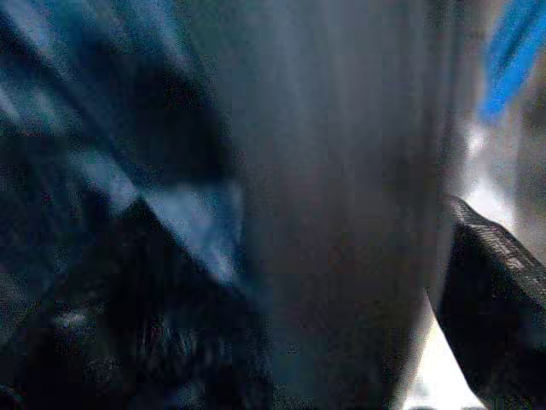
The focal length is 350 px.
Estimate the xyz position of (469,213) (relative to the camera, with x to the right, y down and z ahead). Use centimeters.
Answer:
(4.5, 0.3, 7.9)

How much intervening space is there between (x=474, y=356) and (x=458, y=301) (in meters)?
0.011

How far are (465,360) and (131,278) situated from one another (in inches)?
2.70

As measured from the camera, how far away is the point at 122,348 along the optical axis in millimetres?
62

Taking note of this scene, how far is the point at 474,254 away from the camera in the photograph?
0.230ft

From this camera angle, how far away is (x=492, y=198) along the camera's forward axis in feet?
2.812

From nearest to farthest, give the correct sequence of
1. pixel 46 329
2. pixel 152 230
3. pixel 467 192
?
pixel 46 329
pixel 152 230
pixel 467 192

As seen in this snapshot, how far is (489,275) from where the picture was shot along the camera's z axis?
0.215 feet

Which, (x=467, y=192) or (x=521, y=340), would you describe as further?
(x=467, y=192)

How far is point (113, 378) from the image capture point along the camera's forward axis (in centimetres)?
6.0

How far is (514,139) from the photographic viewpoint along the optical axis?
3.063 ft

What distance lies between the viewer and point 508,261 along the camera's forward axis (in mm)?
64

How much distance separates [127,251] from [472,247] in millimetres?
70

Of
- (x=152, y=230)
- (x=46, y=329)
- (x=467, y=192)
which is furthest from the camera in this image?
(x=467, y=192)

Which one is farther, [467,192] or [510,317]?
[467,192]

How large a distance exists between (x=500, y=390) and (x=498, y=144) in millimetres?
1054

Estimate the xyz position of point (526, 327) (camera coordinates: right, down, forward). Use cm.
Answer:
(4.9, 2.4, 6.6)

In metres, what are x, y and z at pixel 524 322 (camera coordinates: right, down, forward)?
(0.045, 0.022, 0.063)

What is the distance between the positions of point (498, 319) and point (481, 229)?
1.8 centimetres

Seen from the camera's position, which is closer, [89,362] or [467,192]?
[89,362]

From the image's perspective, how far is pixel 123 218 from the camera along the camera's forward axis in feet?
0.248

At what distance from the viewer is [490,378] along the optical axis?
0.063 m
